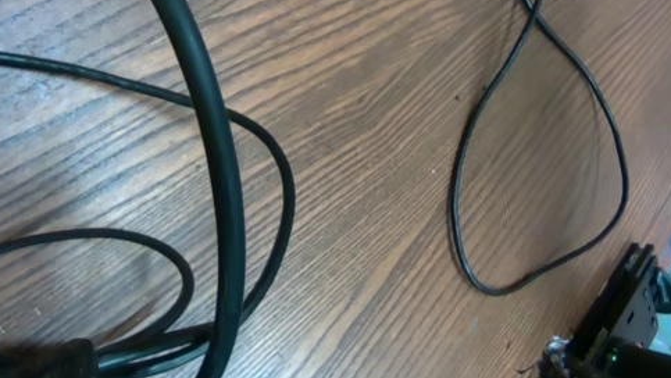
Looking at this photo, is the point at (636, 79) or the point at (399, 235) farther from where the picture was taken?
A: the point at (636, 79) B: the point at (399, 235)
A
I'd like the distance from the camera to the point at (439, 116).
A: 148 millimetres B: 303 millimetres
B
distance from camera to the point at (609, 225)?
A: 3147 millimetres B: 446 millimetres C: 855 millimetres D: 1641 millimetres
B
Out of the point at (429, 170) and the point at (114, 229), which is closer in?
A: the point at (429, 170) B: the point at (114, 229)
B
